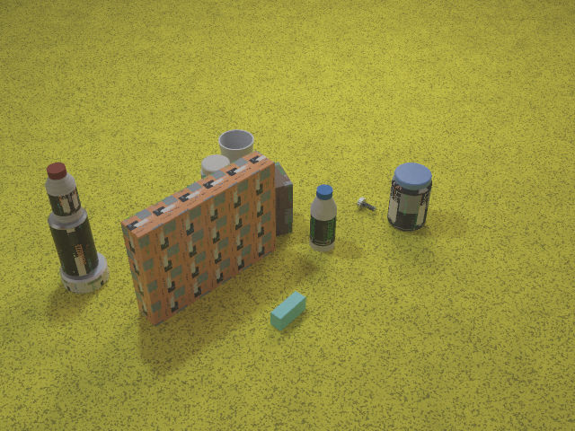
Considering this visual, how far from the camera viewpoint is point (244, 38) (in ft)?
6.593

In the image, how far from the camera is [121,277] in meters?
1.288

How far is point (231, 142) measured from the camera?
1.482 m

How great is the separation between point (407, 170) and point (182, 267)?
0.476 meters

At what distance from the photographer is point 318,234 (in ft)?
4.306

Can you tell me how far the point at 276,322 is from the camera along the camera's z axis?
118.6 centimetres

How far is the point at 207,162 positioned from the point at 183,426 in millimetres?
528

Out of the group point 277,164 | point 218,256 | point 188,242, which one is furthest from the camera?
point 277,164

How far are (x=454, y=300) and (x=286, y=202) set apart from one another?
0.360 meters

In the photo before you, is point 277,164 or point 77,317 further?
point 277,164

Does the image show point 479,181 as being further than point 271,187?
Yes

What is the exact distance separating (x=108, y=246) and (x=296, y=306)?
1.342 feet

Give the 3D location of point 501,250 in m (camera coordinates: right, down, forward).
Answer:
(0.417, 0.067, 1.345)

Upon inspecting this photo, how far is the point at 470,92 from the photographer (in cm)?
178.7

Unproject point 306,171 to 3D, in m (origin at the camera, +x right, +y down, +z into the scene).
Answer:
(0.043, -0.097, 1.531)

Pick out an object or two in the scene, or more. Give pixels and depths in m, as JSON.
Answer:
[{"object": "jar", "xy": [410, 197], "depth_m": 1.319}, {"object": "bottle", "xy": [63, 194], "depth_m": 1.127}]

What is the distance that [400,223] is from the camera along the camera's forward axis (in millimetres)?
1368

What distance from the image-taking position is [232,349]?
45.74 inches
